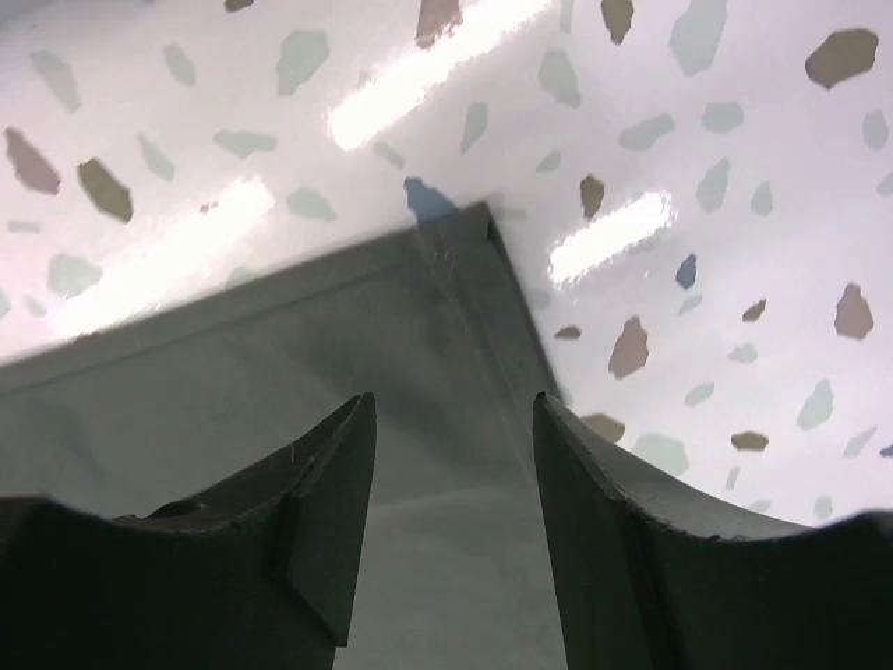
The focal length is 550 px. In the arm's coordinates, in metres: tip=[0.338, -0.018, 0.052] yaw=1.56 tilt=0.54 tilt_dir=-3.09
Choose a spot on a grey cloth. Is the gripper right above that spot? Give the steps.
Grey cloth: at (129, 419)
Where the gripper would land: (458, 354)
Gap right in the picture ≈ -0.123 m
Gap up in the picture ≈ -0.028 m
Picture right, in the arm's axes = (cos(yaw), sin(yaw)) = (cos(1.56), sin(1.56)) = (0.011, 1.000)
Picture up, in the arm's axes = (-sin(yaw), cos(yaw)) = (-1.000, 0.011)
Move = gap right × picture right + gap up × picture up = -0.123 × (0.011, 1.000) + (-0.028) × (-1.000, 0.011) = (0.027, -0.123) m
Target = tip + move = (0.338, -0.018) + (0.027, -0.123) = (0.365, -0.141) m
Length of the move = √(0.027² + (-0.123)²) = 0.126 m
Lined up (within 0.02 m)? 0.126 ≥ 0.02, so no
